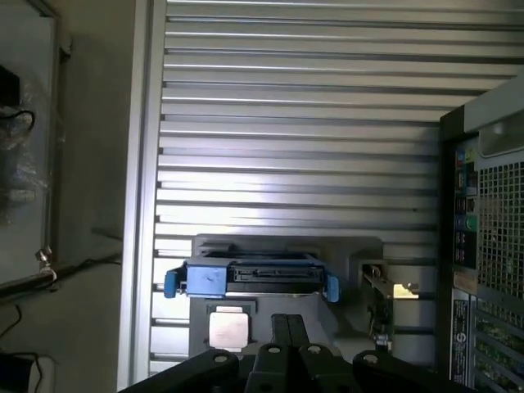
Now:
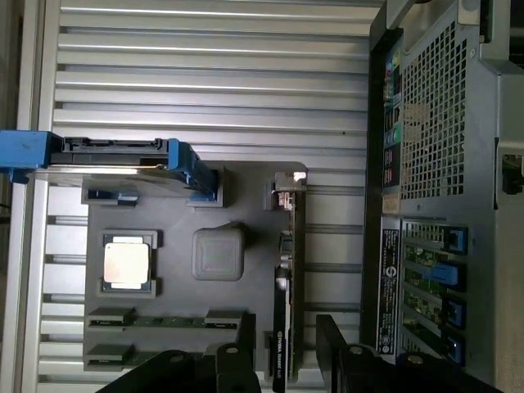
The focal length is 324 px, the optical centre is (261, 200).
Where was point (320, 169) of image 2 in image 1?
[394, 243]
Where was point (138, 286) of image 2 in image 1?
[239, 350]
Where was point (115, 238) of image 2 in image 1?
[218, 308]
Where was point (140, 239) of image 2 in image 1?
[240, 309]
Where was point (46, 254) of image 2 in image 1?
[152, 317]
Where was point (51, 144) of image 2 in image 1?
[227, 276]
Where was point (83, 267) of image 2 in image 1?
[186, 329]
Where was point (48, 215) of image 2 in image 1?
[153, 283]
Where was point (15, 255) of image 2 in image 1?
[126, 318]
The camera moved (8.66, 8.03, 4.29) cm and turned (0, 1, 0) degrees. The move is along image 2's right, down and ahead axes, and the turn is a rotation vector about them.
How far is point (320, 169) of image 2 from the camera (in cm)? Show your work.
Same point in image 1: (394, 243)
Lens distortion: small
With the camera's turn undone = (394, 243) rotated by (0, -1, 0) degrees = (387, 243)
Shift in y = 243 - 169 = 74 px
Pixels from centre = 243 - 200 = 43 px
Depth = (focal length · move down - pixels from centre · move ahead) / shift = (324 · 8.03 - 43 · 4.29) / 74 = (2601.72 - 184.47) / 74 = 2417.25 / 74 = 32.7 cm
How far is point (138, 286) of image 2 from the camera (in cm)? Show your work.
Same point in image 1: (239, 350)
Lens distortion: small
With the camera's turn undone = (239, 350) rotated by (0, -1, 0) degrees = (233, 350)
Shift in x = 233 - 138 = 95 px
Pixels from centre = 233 - 261 = -28 px
Depth = (focal length · move right - pixels from centre · move ahead) / shift = (324 · 8.66 - (-28) · 4.29) / 95 = (2805.84 - (-120.12)) / 95 = 2925.96 / 95 = 30.8 cm
